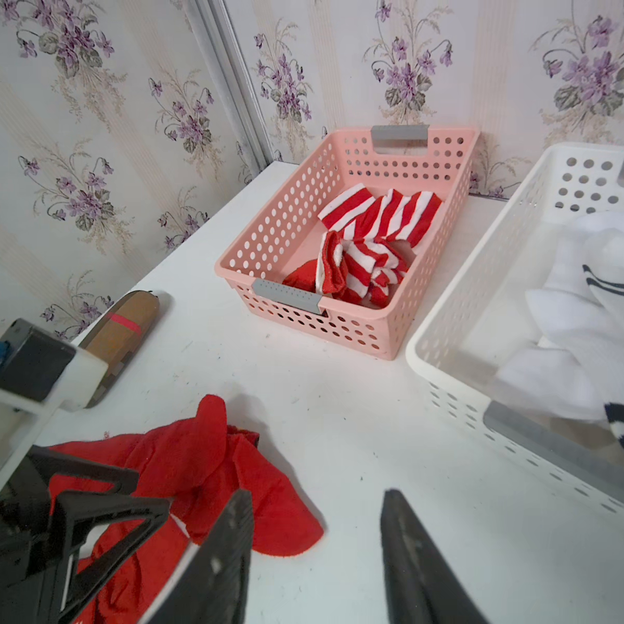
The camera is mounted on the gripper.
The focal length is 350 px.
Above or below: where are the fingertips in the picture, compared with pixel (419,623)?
The fingertips appear above pixel (419,623) in the picture.

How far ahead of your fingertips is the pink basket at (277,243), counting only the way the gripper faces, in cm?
I'd say 38.9 cm.

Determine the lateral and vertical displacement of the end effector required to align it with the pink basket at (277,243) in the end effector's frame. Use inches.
Go 1.8 in to the left and 1.8 in down.

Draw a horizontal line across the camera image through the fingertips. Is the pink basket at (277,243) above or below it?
The pink basket at (277,243) appears above the fingertips in the camera image.

